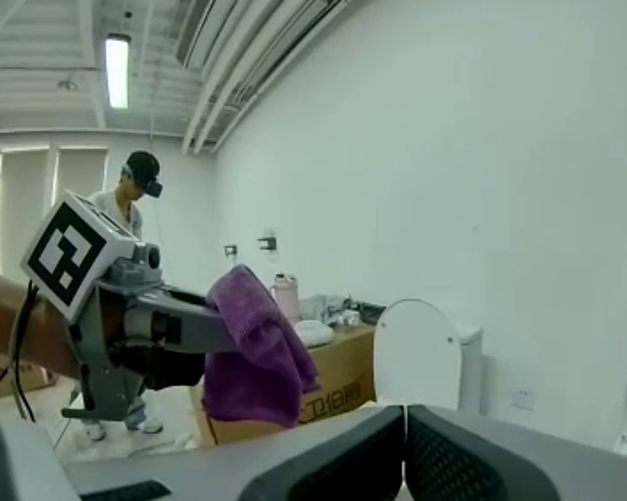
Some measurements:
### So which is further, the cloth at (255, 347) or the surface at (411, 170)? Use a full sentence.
Of the cloth at (255, 347) and the surface at (411, 170), the more remote from the camera is the surface at (411, 170).

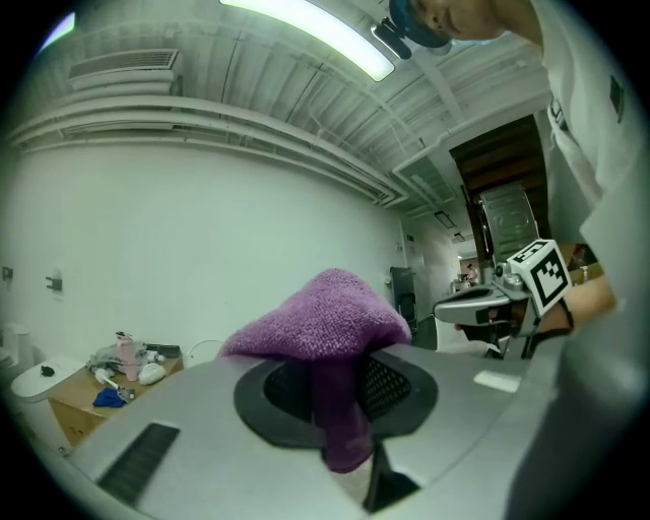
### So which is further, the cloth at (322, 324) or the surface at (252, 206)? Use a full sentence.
Of the cloth at (322, 324) and the surface at (252, 206), the more remote from the camera is the surface at (252, 206).

